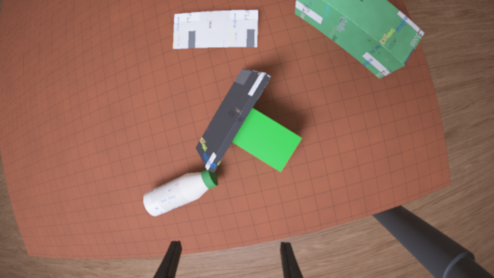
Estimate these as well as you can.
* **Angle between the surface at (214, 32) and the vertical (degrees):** 79
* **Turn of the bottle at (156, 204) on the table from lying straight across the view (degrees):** 25
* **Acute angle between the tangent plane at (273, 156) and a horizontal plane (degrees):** 0
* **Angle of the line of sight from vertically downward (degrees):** 8
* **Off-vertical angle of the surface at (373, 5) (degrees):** 90
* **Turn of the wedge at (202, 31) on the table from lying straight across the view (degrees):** 3
